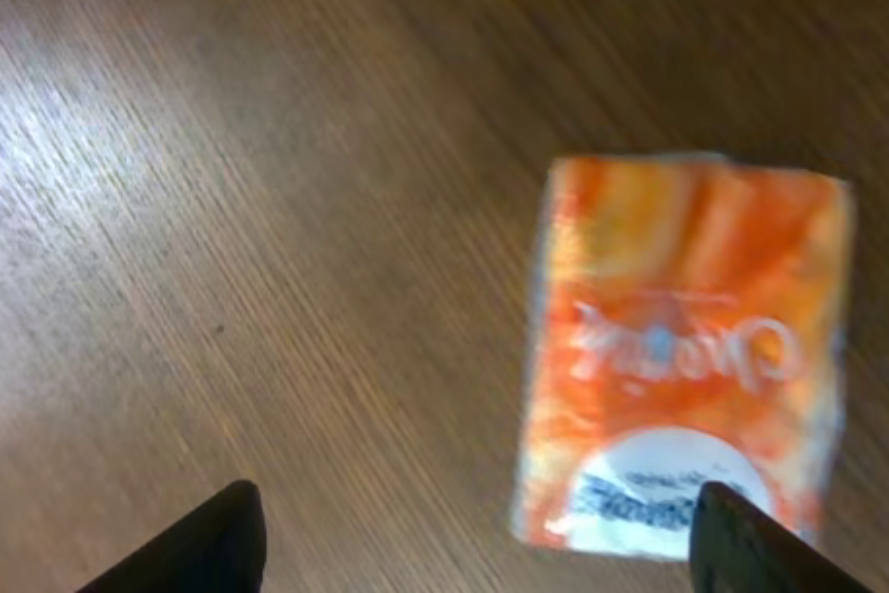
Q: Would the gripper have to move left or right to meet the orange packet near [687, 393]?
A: right
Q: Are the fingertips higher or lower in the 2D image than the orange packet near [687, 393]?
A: lower
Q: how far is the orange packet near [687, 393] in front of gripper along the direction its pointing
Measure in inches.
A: 1.0
